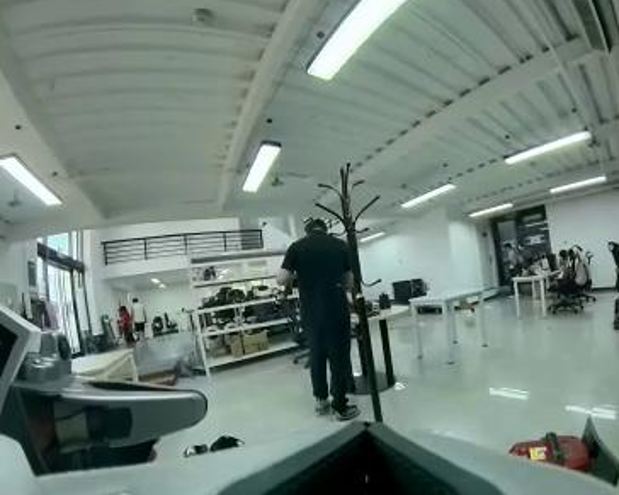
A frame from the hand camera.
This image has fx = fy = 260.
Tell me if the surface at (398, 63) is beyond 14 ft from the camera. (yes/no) No.
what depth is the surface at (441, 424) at 4.2 ft.
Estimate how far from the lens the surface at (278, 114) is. 8.8 ft.
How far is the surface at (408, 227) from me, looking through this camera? 17.4 ft.
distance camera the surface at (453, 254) 15.0 ft.
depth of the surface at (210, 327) 13.9 ft.
